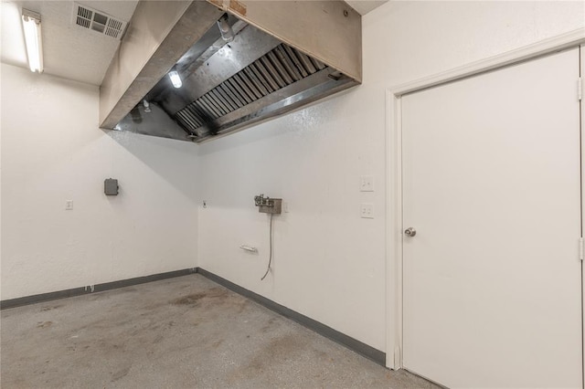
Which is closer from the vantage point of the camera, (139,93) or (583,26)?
(583,26)

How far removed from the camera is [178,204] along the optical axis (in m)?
4.17

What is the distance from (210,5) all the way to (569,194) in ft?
6.52

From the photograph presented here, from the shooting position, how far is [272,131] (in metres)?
2.89

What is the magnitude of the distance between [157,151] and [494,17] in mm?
4033

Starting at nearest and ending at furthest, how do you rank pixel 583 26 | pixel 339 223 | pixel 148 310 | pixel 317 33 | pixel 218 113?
pixel 583 26
pixel 317 33
pixel 339 223
pixel 148 310
pixel 218 113

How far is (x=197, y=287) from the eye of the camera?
3.64 meters

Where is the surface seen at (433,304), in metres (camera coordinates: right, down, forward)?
(0.93, 0.72, 1.75)

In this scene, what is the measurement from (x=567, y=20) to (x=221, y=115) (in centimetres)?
306

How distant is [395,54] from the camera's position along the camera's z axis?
1.91 meters

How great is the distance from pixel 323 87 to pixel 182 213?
3.06m

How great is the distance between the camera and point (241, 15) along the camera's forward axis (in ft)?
4.43

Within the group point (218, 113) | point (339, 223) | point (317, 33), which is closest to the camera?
point (317, 33)

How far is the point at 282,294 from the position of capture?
2.76 metres

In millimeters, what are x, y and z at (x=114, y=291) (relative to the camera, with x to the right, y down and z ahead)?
(-2317, 1268, 3455)

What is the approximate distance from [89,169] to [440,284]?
409 centimetres

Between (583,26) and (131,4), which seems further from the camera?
(131,4)

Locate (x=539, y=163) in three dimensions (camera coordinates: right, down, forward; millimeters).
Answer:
(1285, -159, 1378)

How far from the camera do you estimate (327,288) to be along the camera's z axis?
91.5 inches

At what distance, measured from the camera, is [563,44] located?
4.23 feet

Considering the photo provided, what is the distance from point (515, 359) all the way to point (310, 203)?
169cm

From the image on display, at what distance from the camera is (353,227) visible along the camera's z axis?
7.00 ft

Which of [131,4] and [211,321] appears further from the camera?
[211,321]
